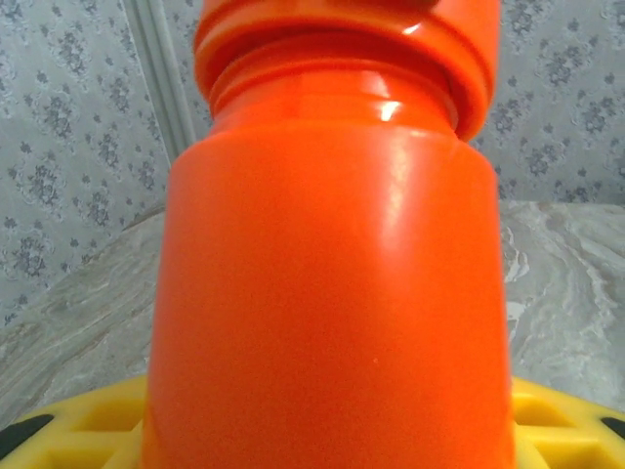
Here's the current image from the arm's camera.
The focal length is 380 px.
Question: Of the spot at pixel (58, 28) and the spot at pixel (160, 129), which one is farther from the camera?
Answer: spot at pixel (160, 129)

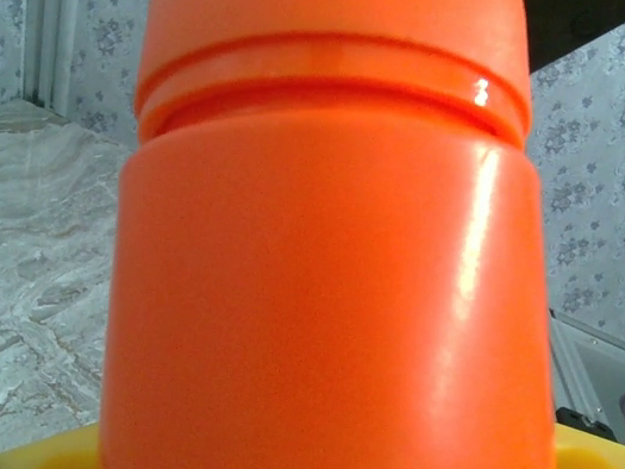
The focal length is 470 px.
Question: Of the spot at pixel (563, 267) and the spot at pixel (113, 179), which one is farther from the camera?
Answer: spot at pixel (563, 267)

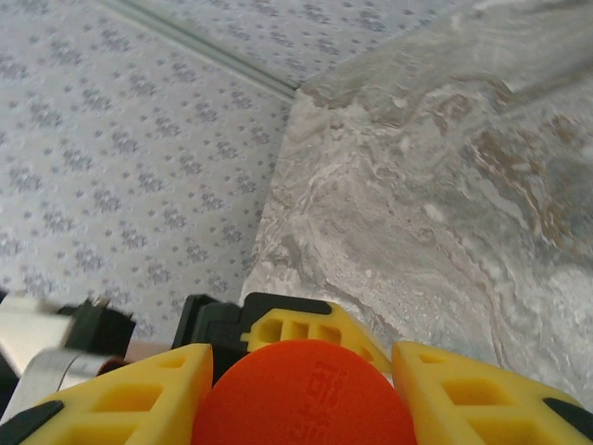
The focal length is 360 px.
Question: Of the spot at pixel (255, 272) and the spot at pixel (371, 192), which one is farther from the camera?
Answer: spot at pixel (255, 272)

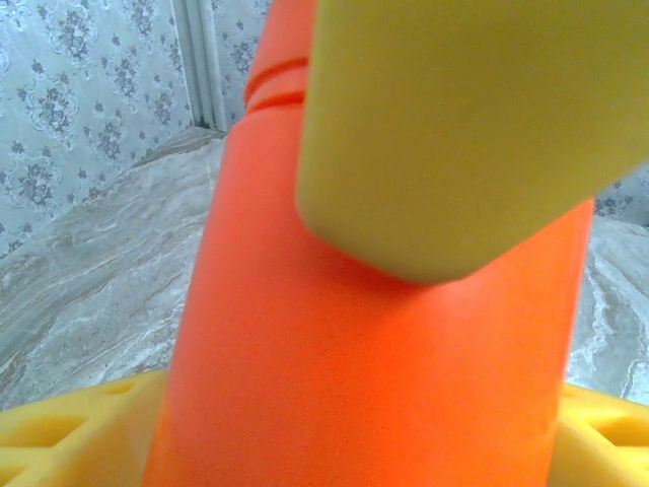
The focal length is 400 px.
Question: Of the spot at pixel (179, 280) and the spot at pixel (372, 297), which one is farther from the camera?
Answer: spot at pixel (179, 280)

